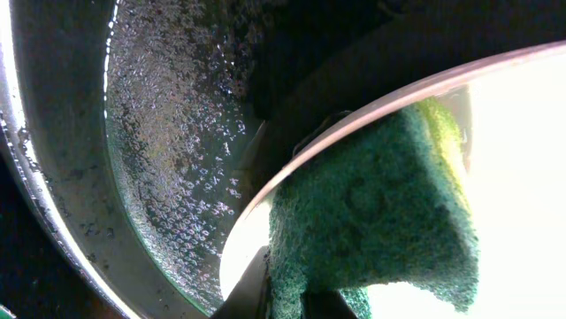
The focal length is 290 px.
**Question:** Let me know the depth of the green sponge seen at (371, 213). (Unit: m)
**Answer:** I'd say 0.070 m.

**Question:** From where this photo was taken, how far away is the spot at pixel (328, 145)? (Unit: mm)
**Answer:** The depth is 76 mm.

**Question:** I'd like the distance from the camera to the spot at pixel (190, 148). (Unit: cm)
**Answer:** About 9.2 cm.

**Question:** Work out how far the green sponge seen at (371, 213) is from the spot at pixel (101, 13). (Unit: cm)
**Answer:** Around 8.6 cm.

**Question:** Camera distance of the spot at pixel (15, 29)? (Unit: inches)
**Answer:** 2.9 in from the camera.

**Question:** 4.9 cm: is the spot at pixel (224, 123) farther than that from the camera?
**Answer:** Yes

